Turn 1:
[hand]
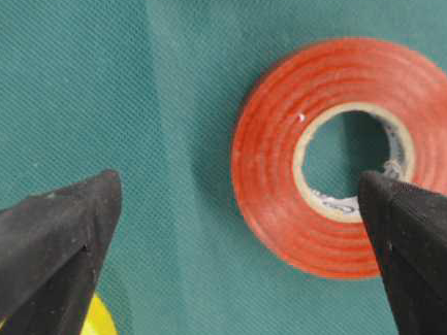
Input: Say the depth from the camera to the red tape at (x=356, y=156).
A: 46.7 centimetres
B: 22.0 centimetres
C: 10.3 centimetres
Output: B
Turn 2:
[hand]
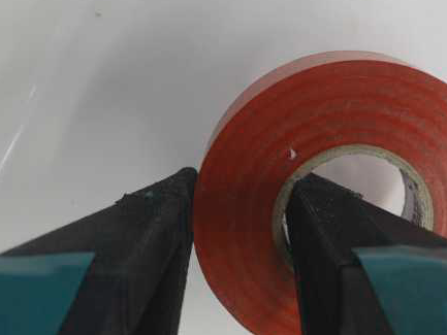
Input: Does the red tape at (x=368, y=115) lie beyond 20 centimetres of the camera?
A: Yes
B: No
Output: B
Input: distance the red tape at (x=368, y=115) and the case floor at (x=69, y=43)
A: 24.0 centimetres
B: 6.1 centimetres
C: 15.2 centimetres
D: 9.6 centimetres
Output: D
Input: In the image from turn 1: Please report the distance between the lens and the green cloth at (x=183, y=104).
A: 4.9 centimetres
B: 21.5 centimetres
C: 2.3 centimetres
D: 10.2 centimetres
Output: B
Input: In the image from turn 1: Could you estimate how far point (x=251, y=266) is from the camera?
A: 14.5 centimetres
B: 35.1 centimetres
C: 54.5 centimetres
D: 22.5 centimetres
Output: D
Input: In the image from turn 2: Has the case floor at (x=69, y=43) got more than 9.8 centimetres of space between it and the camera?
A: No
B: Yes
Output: B
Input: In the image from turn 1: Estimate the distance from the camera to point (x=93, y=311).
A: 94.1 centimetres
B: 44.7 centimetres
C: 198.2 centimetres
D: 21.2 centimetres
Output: D
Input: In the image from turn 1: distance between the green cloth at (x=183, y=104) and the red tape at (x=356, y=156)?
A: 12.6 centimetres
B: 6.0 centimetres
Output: B
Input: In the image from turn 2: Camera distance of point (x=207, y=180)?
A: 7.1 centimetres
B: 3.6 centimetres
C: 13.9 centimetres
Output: C
